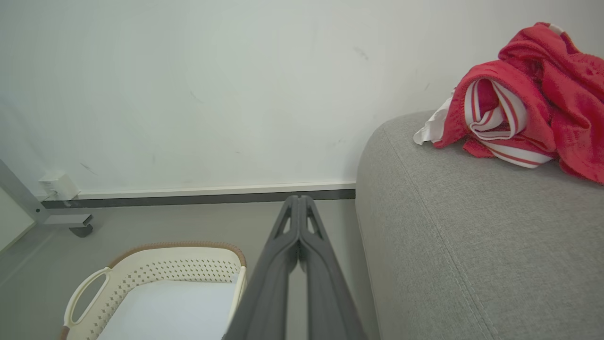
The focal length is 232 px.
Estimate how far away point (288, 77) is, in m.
0.557
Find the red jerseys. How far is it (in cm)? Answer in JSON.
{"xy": [514, 98], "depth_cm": 23.3}
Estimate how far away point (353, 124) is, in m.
0.619
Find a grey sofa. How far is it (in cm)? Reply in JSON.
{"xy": [472, 227], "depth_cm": 22.7}
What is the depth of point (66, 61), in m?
0.553
